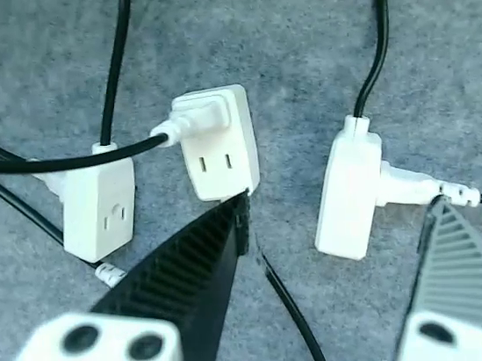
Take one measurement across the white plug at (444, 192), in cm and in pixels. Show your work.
Physical span: about 3.9 cm
Edges: (380, 183), (479, 197)
Span in the image = sqrt((479 - 380)^2 + (197 - 183)^2) = 100 px
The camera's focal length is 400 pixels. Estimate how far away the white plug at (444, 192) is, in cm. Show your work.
Distance = focal length * physical span / span in the image = 400 * 3.9 / 100 = 15.6 cm
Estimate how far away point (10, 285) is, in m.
0.240
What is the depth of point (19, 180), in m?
0.219
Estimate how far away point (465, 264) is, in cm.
9.4
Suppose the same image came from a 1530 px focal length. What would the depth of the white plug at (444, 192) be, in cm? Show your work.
Distance = focal length * physical span / span in the image = 1530 * 3.9 / 100 = 59.7 cm
